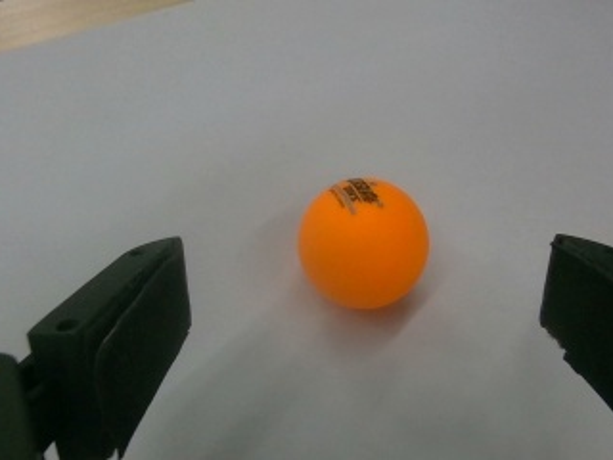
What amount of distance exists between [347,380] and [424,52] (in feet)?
0.639

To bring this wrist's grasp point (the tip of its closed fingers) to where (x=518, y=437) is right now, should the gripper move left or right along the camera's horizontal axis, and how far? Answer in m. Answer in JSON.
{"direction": "right", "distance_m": 0.047}

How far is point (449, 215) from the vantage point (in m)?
0.165

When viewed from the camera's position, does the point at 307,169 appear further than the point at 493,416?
Yes

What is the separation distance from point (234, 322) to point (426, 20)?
229 mm

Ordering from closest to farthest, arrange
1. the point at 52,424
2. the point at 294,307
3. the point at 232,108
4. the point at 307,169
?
the point at 52,424, the point at 294,307, the point at 307,169, the point at 232,108

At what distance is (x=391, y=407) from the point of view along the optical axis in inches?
4.74

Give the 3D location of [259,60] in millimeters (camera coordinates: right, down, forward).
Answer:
(-25, -90, 222)

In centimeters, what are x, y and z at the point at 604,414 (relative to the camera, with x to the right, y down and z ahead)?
(9.0, 5.6, 12.1)

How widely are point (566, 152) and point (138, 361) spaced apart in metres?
0.203

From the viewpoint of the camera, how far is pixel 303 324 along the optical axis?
135mm

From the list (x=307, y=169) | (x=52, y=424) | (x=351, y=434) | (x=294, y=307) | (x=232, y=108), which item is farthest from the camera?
(x=232, y=108)

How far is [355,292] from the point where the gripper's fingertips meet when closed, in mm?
12

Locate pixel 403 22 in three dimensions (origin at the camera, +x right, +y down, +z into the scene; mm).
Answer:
(61, -131, 258)

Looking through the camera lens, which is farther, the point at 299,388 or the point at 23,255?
the point at 23,255

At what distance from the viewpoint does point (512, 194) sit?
6.85 inches

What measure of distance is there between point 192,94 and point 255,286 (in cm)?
11.0

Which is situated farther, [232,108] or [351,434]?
[232,108]

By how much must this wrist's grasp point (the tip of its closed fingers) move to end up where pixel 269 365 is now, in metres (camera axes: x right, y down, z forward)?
(-0.026, 0.033, 0.013)

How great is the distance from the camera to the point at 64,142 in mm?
178

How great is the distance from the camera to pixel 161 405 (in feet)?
0.387

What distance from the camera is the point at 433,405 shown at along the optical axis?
0.121 meters

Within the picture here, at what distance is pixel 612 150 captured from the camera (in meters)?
0.196

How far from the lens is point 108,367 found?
0.064m

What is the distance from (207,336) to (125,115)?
4.51 inches

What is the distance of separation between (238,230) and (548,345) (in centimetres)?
11.4

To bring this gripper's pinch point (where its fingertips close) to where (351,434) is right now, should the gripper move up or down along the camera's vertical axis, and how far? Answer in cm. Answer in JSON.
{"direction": "down", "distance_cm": 5.0}
